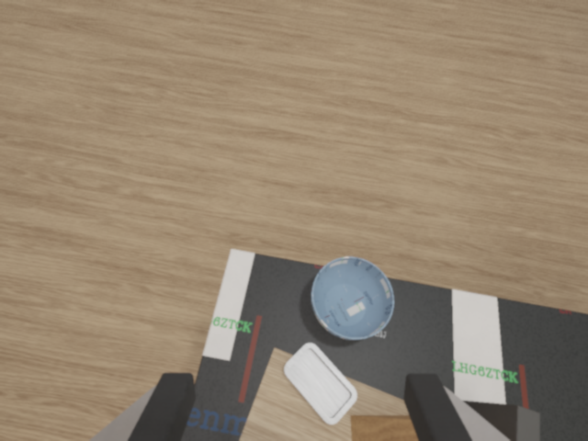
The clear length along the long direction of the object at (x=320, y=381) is 83 mm.
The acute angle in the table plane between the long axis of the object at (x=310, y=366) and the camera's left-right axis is 47°.
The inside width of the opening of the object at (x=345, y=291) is 109 mm.
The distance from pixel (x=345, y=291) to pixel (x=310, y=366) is 120 mm.
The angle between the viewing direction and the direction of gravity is 25°.
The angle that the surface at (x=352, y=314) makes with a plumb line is 90°.
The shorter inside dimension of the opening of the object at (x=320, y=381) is 43 mm.
